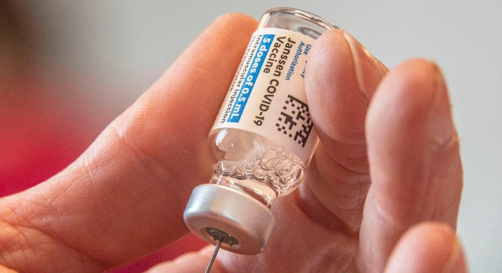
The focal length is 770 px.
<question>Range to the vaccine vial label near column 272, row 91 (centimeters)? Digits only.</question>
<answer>11.6</answer>
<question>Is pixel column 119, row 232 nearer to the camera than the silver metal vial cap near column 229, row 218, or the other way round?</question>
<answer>silver metal vial cap near column 229, row 218</answer>
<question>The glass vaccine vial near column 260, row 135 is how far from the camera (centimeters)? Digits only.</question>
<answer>11.5</answer>
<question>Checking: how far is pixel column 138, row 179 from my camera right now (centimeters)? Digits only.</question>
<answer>14.3</answer>
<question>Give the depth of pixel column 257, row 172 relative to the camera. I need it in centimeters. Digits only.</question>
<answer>12.0</answer>
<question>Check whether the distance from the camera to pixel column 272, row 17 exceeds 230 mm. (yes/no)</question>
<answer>no</answer>
